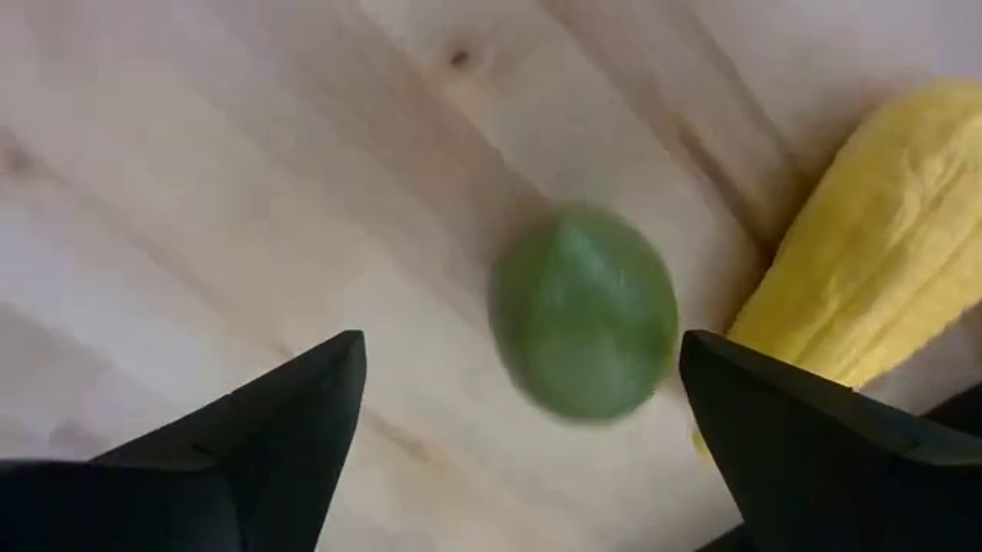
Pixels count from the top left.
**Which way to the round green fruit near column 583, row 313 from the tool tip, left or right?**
I'm going with right.

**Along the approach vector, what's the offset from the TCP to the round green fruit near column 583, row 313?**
Roughly 0.031 m ahead of the tips.

